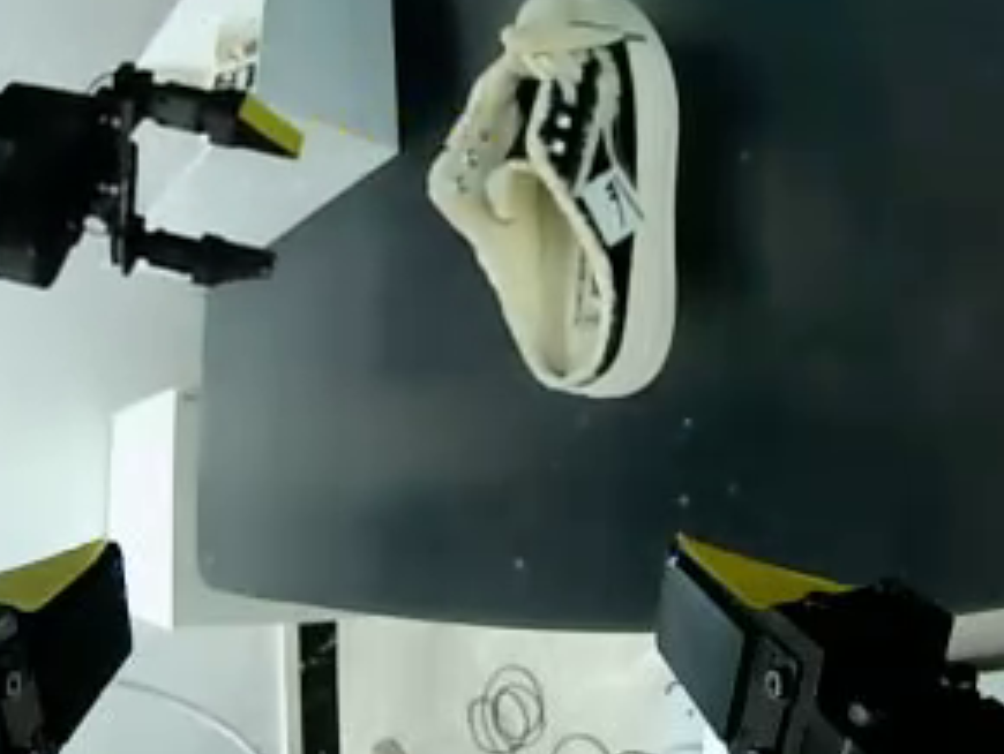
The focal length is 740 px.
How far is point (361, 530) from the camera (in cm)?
56.3
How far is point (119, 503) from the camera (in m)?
1.463
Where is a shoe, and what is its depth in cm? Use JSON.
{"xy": [552, 178], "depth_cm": 35.4}
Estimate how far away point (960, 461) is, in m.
0.239
